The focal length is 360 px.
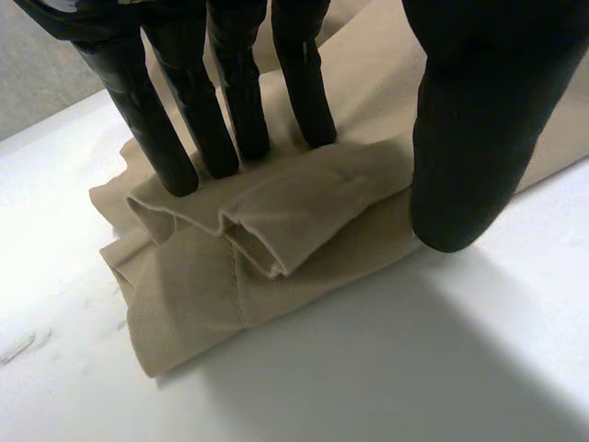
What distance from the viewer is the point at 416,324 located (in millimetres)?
115

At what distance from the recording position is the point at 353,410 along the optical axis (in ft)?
0.34

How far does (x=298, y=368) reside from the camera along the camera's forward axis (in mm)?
115

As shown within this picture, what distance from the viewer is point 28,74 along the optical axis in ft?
1.83

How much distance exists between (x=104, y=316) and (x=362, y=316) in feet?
0.36

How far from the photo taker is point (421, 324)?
0.12 meters

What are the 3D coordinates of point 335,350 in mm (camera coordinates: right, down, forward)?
(13, 41, 116)

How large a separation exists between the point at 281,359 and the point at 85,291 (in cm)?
10.9

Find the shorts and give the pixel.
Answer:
(276, 238)

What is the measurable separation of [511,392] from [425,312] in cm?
3.1

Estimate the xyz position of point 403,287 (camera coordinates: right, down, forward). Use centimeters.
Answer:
(3.7, 2.2, 12.5)

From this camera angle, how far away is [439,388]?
102mm

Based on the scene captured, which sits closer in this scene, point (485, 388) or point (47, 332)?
point (485, 388)

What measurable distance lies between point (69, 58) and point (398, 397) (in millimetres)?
686

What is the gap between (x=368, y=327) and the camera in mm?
119

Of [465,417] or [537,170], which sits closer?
[465,417]

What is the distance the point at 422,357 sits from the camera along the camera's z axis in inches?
4.25
